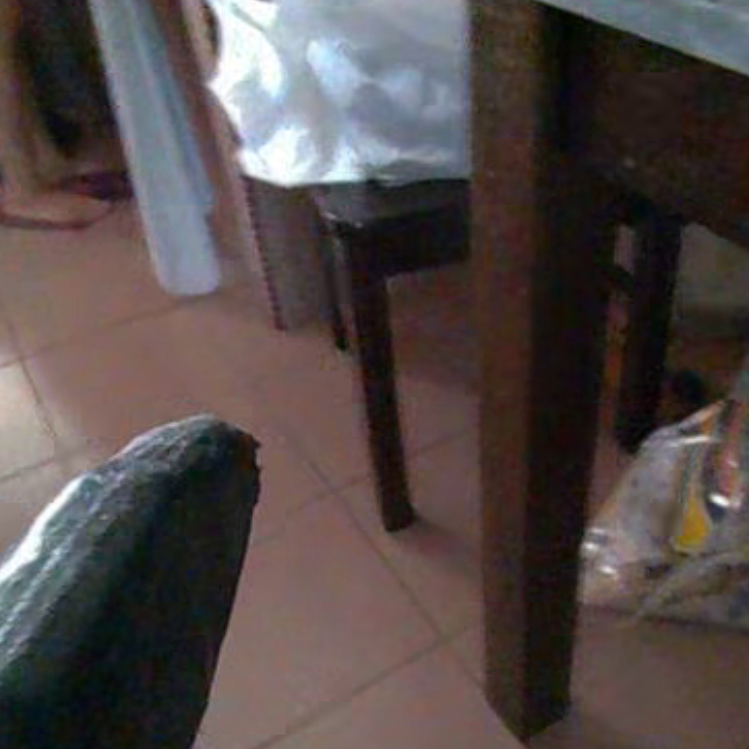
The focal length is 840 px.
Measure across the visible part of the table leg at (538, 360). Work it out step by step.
True size ≈ 7.7 cm
Endpoints: (483, 360), (601, 360)
Size in the image = 601 − 483 = 118 px
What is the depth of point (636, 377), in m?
1.064
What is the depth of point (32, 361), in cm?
130.7
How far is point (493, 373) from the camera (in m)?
0.544
